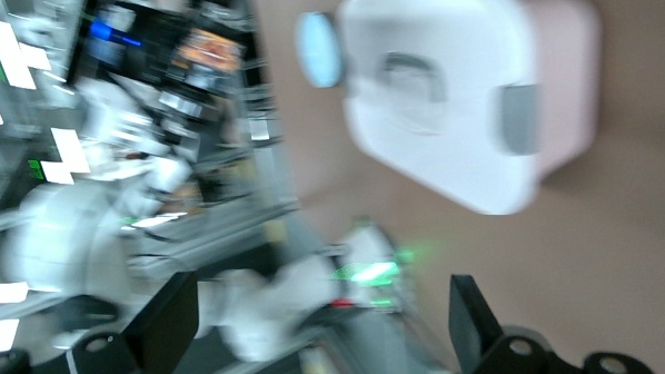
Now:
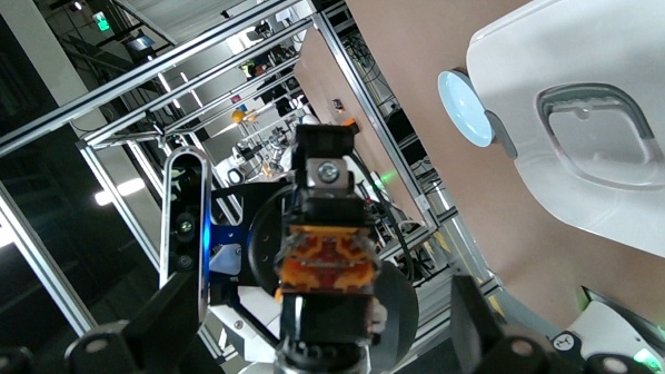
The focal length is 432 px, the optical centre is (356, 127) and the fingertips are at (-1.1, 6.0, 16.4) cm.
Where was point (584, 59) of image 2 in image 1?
[425, 39]
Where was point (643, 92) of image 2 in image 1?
[453, 71]
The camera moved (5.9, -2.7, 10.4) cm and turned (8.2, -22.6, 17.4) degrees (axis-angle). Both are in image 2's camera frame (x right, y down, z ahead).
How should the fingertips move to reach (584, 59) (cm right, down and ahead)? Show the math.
Same point in image 1: (425, 39)
Lens distortion: small
Without the rotation = (425, 39) rotated by (-8.2, 22.6, -17.4) degrees = (590, 48)
Parallax in y = 48 - 59 = -11 px
Pixels from centre = 48 - 127 = -79 px
Depth = (focal length * move down - pixels from centre * move ahead) / parallax = (432 * (-2.7) - (-79) * 10.4) / (-11) = (-1166.4 - (-821.6)) / (-11) = -344.8 / (-11) = 31.3 cm
Right of the camera = (x - centre x) * depth / focal length = (584 - 356) * 31.3 / 432 = 16.5 cm
Down from the camera = (y - centre y) * depth / focal length = (59 - 127) * 31.3 / 432 = -4.9 cm
Offset = (right, down, depth) - fingertips = (16.5, -4.9, 31.3) - (-1.1, 6.0, 16.4) = (17.6, -10.9, 14.9) cm
Between the fingers? no
